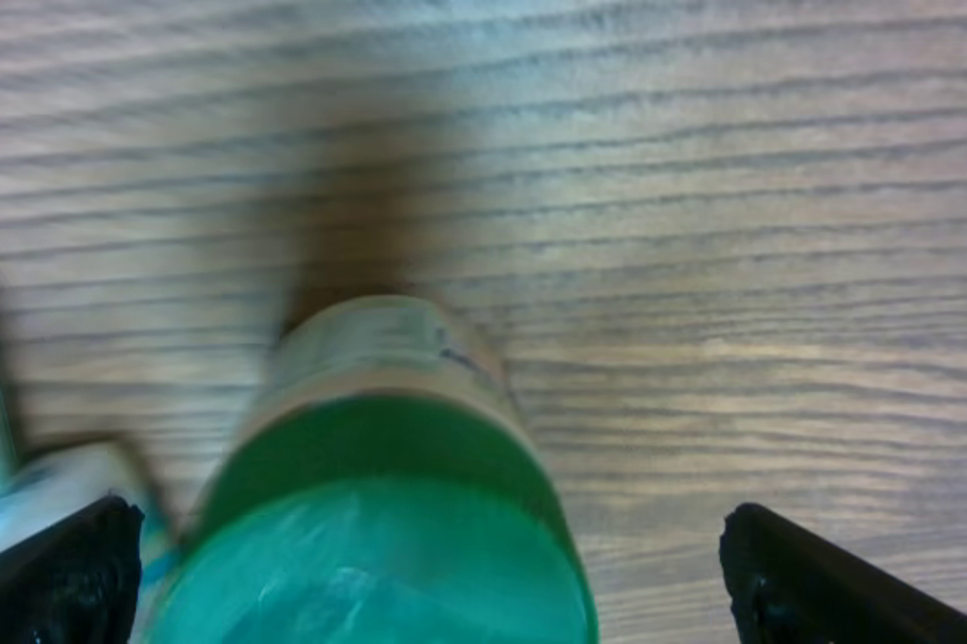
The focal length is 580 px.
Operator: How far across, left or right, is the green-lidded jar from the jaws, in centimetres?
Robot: Left: 0.7 cm.
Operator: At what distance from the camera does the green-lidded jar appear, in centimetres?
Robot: 7.1 cm.
